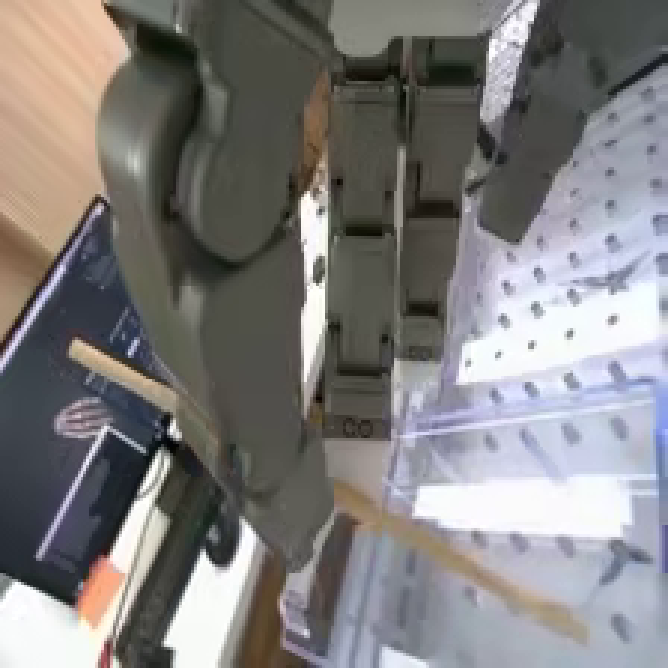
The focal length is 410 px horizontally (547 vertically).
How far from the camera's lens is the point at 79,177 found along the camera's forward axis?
2.294 meters

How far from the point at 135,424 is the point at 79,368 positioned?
0.458 feet

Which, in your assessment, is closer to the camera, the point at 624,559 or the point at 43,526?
the point at 624,559

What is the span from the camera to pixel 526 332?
11.02 inches

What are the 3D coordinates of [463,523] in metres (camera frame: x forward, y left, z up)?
(0.251, -0.077, -0.089)

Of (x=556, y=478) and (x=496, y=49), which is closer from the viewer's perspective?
(x=556, y=478)

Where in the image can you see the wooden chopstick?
(463, 565)

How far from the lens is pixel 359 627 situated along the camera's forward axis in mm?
263

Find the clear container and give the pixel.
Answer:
(538,410)

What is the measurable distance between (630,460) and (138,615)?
0.803 meters

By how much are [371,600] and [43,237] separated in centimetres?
248.3

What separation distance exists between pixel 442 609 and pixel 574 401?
124 mm

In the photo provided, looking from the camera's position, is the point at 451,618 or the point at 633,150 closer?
the point at 451,618

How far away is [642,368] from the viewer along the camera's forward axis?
21.1cm

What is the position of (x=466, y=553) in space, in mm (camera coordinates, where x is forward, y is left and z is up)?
(241, -76, -99)

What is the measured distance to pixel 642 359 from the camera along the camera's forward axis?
0.213 metres

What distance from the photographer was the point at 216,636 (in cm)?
53.0

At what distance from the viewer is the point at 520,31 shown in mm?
519

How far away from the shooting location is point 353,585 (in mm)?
277
